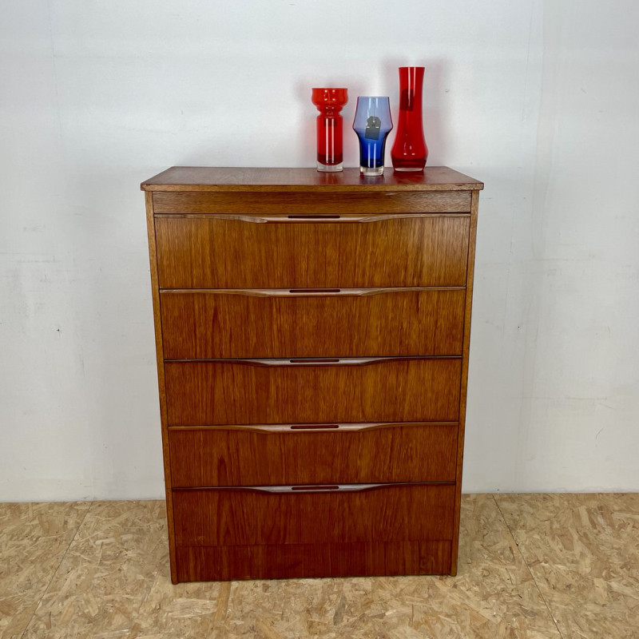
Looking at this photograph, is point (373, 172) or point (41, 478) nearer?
point (373, 172)

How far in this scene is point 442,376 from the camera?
1.95 meters

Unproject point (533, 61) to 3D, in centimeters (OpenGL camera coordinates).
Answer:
(69, 83, -221)

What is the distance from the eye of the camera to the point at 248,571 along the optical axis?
2.09m

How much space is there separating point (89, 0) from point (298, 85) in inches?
27.1

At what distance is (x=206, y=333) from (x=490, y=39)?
1.30 m

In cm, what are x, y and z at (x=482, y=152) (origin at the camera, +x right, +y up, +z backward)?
(54, 56, -228)

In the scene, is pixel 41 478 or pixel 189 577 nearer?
pixel 189 577

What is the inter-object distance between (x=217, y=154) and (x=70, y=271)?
646 mm

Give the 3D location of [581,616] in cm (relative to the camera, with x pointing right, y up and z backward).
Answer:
(74, -84, -193)

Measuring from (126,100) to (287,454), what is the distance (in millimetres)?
1238

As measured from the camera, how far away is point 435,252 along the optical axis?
1854mm

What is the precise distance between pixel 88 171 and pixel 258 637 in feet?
5.02

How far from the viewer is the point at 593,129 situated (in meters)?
2.27

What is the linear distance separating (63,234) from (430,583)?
5.37 feet

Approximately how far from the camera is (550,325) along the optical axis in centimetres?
244

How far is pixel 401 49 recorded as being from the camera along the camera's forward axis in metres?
2.18

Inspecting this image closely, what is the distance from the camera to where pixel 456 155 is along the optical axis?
2.28 meters

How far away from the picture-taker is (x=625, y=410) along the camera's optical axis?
8.29 ft

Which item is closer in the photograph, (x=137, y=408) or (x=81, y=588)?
(x=81, y=588)

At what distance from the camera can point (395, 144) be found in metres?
2.08
